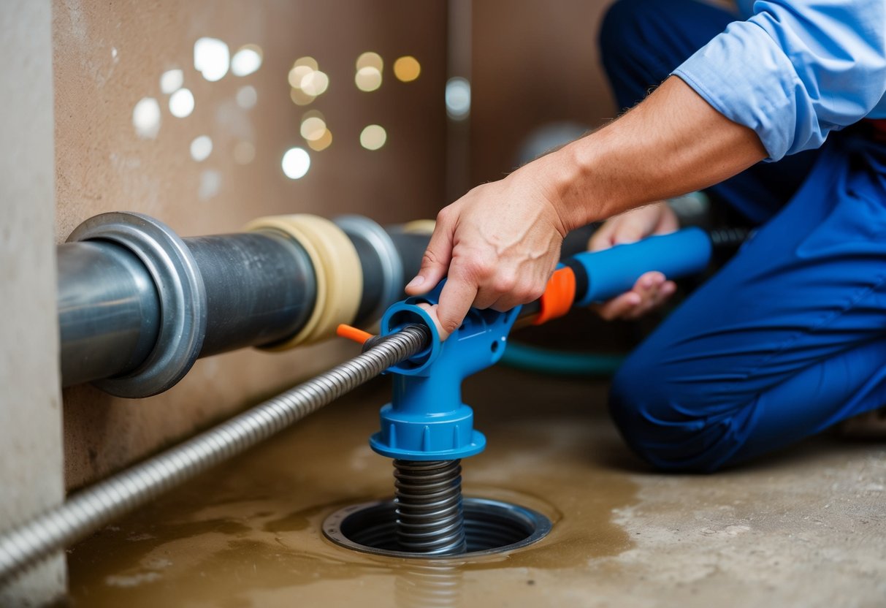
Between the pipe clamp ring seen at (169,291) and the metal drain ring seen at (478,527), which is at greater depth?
The metal drain ring

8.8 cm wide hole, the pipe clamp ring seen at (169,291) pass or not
No

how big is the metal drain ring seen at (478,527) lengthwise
19.5 cm

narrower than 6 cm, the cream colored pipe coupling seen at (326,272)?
No

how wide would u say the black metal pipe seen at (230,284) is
8.9 cm

